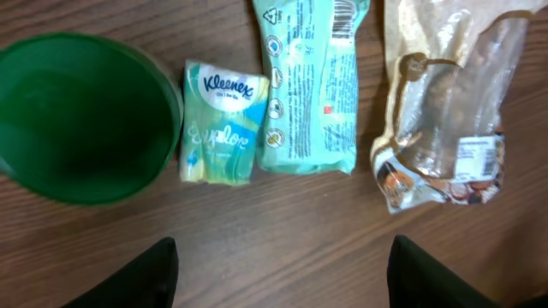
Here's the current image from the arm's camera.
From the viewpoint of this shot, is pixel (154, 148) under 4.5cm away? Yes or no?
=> No
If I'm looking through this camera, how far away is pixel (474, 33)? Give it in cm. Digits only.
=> 19.4
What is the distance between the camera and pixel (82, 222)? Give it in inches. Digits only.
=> 7.7
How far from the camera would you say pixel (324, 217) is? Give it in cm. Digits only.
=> 24.5
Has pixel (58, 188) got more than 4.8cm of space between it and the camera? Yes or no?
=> Yes
